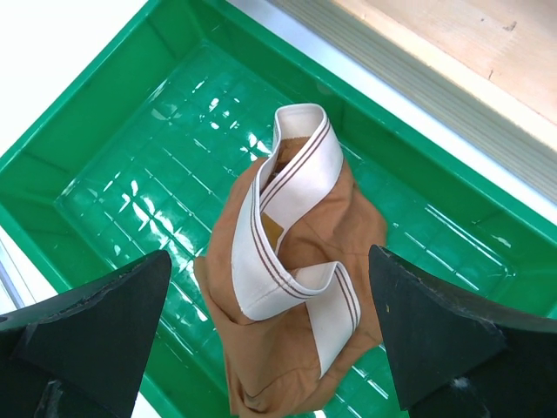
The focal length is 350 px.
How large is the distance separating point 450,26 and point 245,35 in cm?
17.9

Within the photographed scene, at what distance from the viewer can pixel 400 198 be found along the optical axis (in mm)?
275

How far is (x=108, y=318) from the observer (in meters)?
0.096

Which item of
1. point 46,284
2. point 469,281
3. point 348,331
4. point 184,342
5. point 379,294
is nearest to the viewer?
point 379,294

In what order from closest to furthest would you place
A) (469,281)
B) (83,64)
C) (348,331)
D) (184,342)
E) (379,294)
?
(379,294) < (348,331) < (469,281) < (184,342) < (83,64)

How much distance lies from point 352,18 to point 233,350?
253mm

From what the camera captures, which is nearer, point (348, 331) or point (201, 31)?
point (348, 331)

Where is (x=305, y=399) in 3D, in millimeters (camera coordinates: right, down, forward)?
(17, 122, 221)

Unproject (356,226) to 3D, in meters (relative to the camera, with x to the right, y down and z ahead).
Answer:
(0.057, 0.011, 0.257)

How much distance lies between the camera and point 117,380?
10.0cm

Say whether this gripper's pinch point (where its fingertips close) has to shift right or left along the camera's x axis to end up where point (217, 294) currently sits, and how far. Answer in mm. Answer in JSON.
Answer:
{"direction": "left", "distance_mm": 32}

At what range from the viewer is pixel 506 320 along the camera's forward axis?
0.070 m

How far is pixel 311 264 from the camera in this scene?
0.246 meters

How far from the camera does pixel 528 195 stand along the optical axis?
0.264m

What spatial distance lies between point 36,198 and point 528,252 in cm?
39.1

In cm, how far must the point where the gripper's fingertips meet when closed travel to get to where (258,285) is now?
4.0

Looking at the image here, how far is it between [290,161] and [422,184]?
3.92 inches

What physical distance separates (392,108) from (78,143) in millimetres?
276

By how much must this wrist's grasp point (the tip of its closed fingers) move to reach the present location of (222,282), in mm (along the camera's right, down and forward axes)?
(-29, 23, 55)

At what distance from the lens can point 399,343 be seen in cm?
11.2

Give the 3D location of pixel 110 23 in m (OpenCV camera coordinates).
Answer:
(-0.179, -0.199, 0.360)

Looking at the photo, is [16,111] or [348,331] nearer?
[348,331]

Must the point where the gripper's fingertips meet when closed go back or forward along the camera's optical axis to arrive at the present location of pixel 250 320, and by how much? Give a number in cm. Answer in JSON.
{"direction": "forward", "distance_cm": 4.2}

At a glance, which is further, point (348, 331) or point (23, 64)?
point (23, 64)

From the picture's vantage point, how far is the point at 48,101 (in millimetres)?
352

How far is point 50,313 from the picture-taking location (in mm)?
79

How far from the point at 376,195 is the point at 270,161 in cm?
9.9
